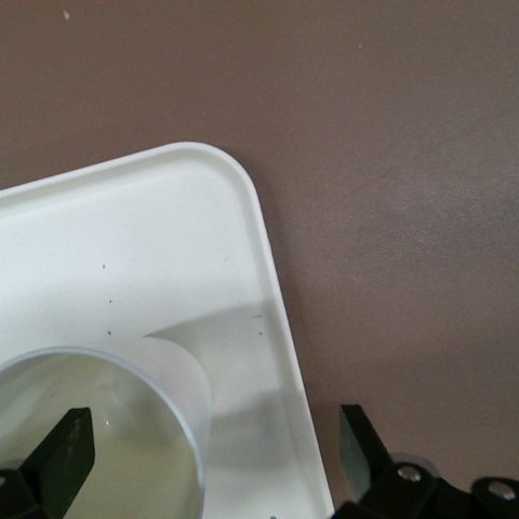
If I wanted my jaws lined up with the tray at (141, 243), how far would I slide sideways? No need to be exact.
left: 4 cm
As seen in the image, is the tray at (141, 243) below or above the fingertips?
above
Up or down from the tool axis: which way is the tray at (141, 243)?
up
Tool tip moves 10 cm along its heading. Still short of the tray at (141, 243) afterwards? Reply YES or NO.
NO
